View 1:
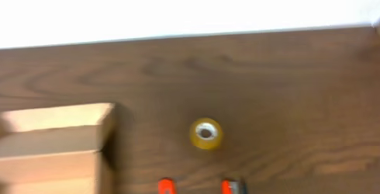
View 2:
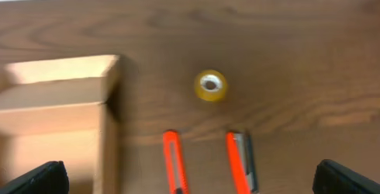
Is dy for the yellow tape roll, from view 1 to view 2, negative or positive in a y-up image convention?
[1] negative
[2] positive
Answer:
2
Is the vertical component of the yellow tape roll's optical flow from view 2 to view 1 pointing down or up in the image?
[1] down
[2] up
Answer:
1
